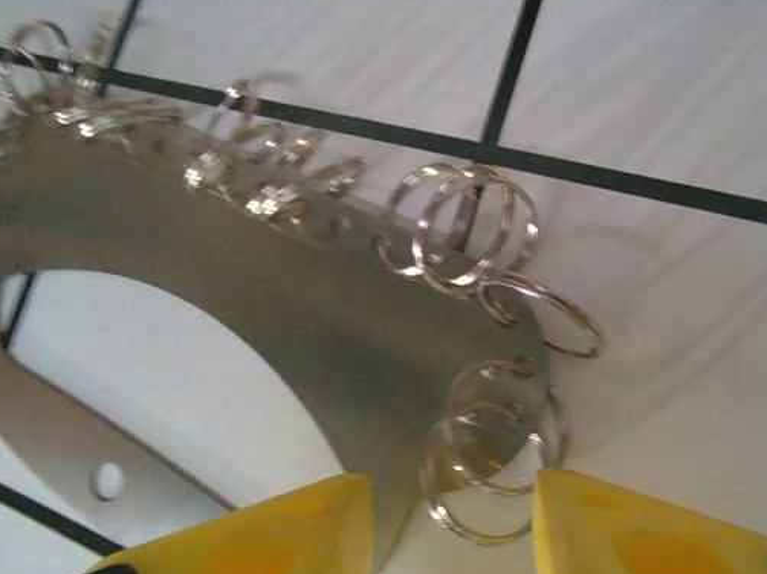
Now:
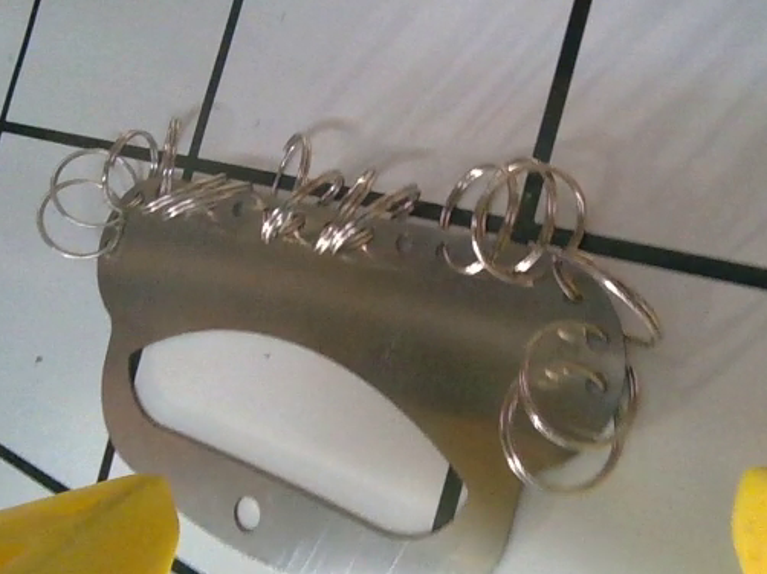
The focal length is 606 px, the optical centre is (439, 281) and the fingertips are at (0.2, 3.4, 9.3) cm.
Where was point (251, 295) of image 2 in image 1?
[157, 243]
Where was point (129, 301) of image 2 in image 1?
[11, 219]
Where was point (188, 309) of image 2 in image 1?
[80, 243]
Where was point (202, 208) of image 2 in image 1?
[117, 135]
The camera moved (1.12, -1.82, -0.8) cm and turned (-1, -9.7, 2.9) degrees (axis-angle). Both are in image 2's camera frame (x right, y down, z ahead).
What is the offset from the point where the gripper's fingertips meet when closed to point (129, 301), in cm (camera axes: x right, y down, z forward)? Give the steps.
In image 1: (11, 219)
Lens distortion: small
With the camera's turn undone = (11, 219) rotated by (1, 9.7, -2.9) degrees = (147, 232)
Shift in y = 232 - 301 = -69 px
Pixels from centre = 232 - 281 = -49 px
Depth = (focal length · move down - pixels from centre · move ahead) / shift = (606 · (-1.82) - (-49) · (-0.8)) / (-69) = (-1102.92 - 39.2) / (-69) = -1142.12 / (-69) = 16.6 cm
Right of the camera = (x - centre x) · depth / focal length = (129 - 439) · 16.6 / 606 = -8.5 cm
Down from the camera = (y - centre y) · depth / focal length = (301 - 281) · 16.6 / 606 = 0.5 cm
From the fingertips = (right, down, depth) - fingertips = (-8.5, 0.5, 16.6) - (0.2, 3.4, 9.3) = (-8.7, -2.9, 7.3) cm
If I closed now, would that point be between the fingertips? no
